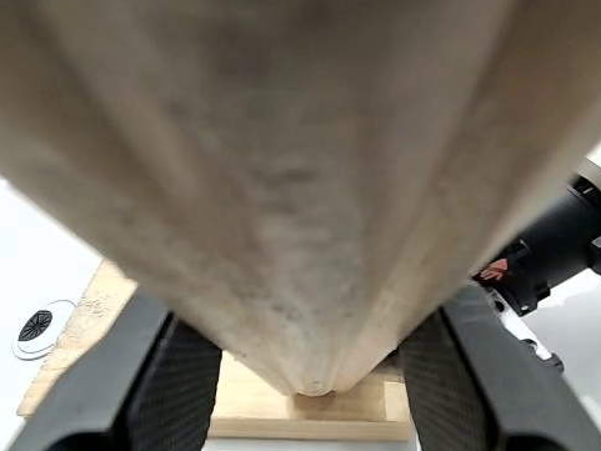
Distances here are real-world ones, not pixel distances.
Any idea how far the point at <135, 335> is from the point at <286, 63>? 5.0 centimeters.
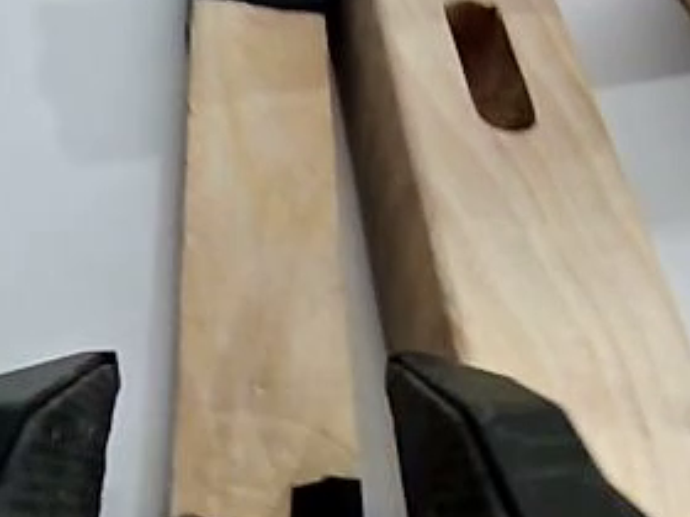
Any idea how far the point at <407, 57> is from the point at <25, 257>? 7.0 centimeters.
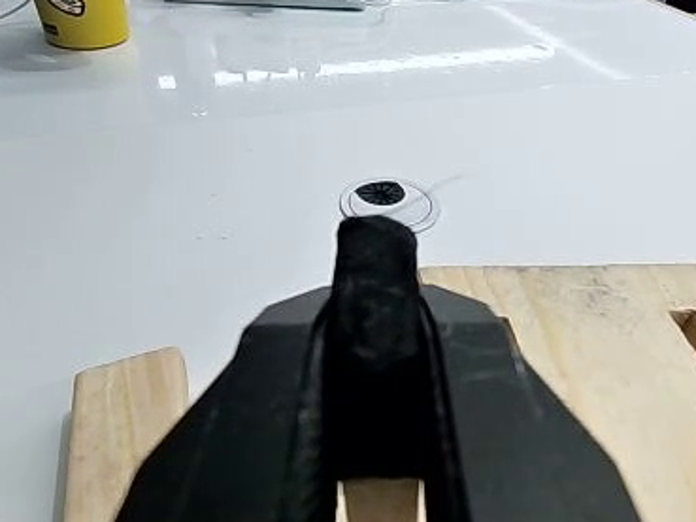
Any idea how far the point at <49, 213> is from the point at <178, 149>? 9.0 centimeters.
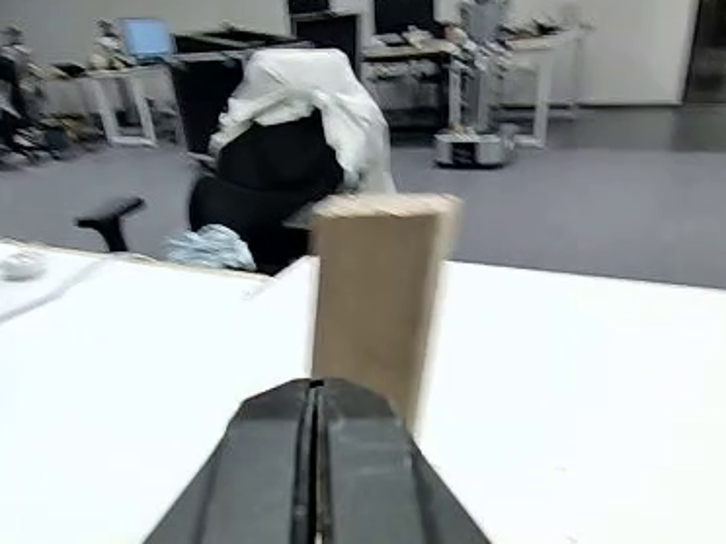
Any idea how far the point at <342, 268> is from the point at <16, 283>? 70.4 centimeters.
